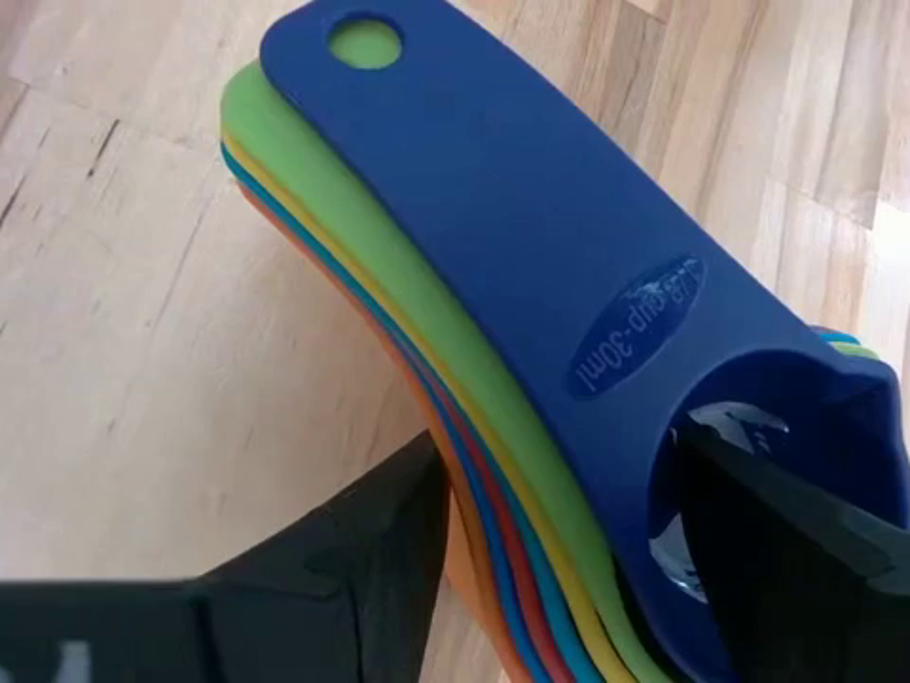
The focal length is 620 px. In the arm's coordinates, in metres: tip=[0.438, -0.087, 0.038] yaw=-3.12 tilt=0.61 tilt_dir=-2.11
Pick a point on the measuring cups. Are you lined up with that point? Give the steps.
Measuring cups: pixel (554, 361)
Going straight down, the gripper lands at: (566, 448)
Gap right in the image ≈ -0.016 m
Gap up in the image ≈ 0.011 m
Image right, in the arm's axes = (cos(yaw), sin(yaw)) = (cos(-3.12), sin(-3.12)) = (-1.000, -0.022)
Image up, in the arm's axes = (-sin(yaw), cos(yaw)) = (0.022, -1.000)
Move = gap right × image right + gap up × image up = -0.016 × (-1.000, -0.022) + 0.011 × (0.022, -1.000) = (0.016, -0.011) m
Target = tip + move = (0.438, -0.087) + (0.016, -0.011) = (0.454, -0.098) m
Length of the move = √(0.016² + (-0.011)²) = 0.019 m
Lined up (within 0.02 m)? 0.019 < 0.02, so yes
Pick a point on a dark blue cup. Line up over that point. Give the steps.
Dark blue cup: pixel (611, 323)
Going straight down, the gripper lands at: (566, 448)
Gap right in the image ≈ -0.008 m (measured in the arm's xy plane; from this camera angle, the point appears right of the landing spot)
Gap up in the image ≈ 0.016 m
Image right, in the arm's axes = (cos(yaw), sin(yaw)) = (cos(-3.12), sin(-3.12)) = (-1.000, -0.022)
Image up, in the arm's axes = (-sin(yaw), cos(yaw)) = (0.022, -1.000)
Move = gap right × image right + gap up × image up = -0.008 × (-1.000, -0.022) + 0.016 × (0.022, -1.000) = (0.008, -0.016) m
Target = tip + move = (0.438, -0.087) + (0.008, -0.016) = (0.446, -0.103) m
Length of the move = √(0.008² + (-0.016)²) = 0.018 m
Lined up already (within 0.02 m)? 0.018 < 0.02, so yes
